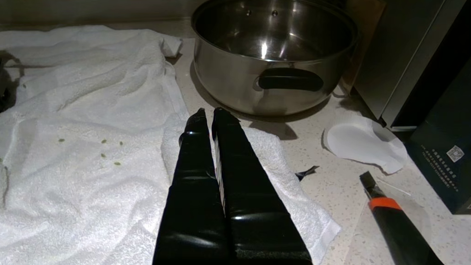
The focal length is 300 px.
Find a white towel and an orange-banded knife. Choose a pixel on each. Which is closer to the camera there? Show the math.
White towel: pixel (79, 149), depth ≈ 39.8 cm
Orange-banded knife: pixel (396, 222), depth ≈ 31.0 cm
Compare the depths: 31.0 < 39.8
Answer: orange-banded knife
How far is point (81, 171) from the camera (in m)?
0.372
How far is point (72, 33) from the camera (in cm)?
60.3
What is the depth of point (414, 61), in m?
0.328
